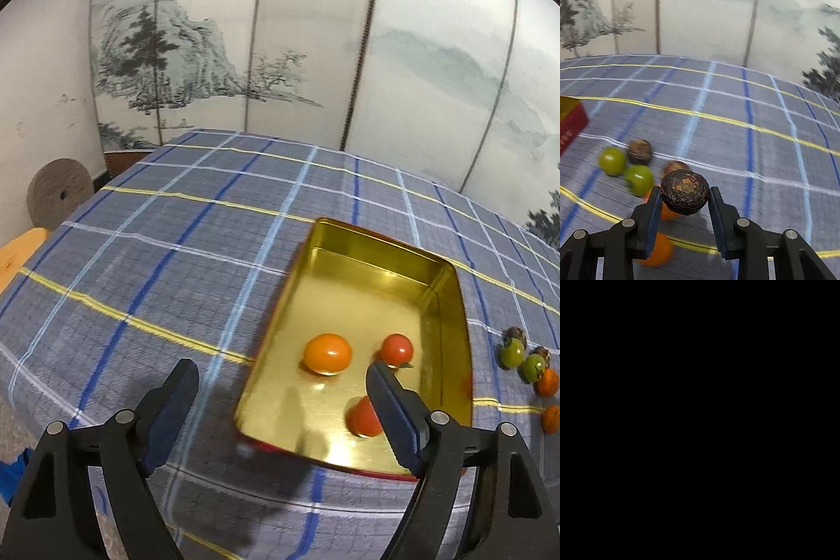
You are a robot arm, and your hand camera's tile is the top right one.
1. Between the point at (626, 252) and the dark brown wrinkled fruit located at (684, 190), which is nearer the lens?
point at (626, 252)
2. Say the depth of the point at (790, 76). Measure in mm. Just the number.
745
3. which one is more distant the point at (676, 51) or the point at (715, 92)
point at (676, 51)
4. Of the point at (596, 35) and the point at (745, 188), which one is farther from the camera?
point at (596, 35)
